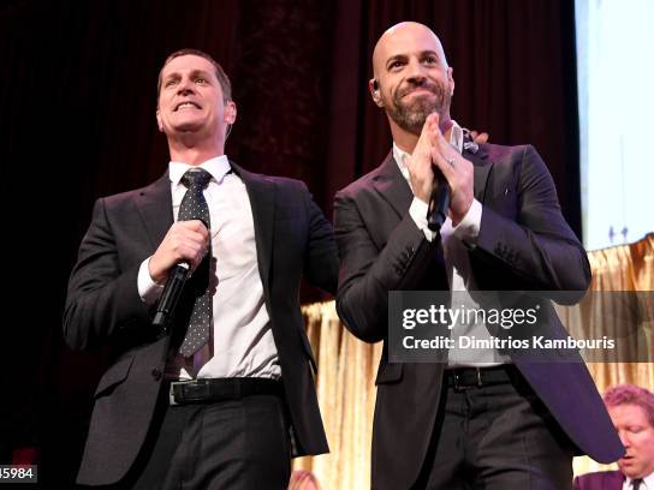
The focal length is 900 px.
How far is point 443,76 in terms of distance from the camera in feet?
6.60

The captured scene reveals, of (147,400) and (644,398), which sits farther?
(644,398)

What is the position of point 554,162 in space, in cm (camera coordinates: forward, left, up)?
(431, -109, 39)

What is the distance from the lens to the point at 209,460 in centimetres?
183

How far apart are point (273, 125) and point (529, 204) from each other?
3975mm

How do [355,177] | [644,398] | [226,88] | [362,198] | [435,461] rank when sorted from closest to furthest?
[435,461], [362,198], [226,88], [644,398], [355,177]

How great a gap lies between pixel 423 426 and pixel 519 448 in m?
0.18

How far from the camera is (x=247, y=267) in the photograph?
6.78 ft

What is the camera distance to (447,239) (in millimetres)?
1868

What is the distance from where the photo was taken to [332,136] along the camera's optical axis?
5.55 meters

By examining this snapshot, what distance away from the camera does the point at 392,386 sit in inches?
70.7

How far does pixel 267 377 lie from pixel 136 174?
14.8ft

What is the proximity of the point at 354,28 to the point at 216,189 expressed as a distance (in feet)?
11.8

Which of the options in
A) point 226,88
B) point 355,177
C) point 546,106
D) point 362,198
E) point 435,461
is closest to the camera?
point 435,461

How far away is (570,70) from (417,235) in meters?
3.08

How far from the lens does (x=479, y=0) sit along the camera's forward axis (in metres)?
4.89

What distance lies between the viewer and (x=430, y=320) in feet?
5.90

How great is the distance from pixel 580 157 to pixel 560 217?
8.41 feet

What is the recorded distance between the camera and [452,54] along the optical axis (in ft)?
16.0

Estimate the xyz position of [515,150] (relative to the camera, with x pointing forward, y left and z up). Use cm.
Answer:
(196, -41, 21)

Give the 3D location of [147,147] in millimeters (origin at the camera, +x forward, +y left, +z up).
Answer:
(6232, 1246, 679)

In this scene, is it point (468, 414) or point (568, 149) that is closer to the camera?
point (468, 414)

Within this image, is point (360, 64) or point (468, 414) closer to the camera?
point (468, 414)
